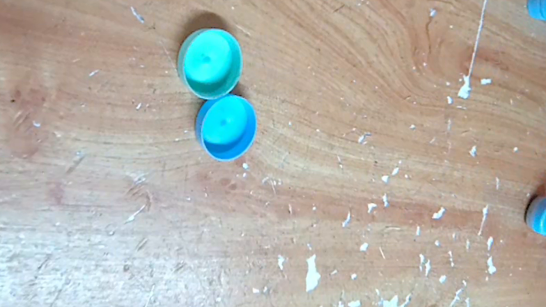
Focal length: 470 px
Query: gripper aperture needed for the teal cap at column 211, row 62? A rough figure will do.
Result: 1 in
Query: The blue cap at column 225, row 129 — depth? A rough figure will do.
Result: 8 in
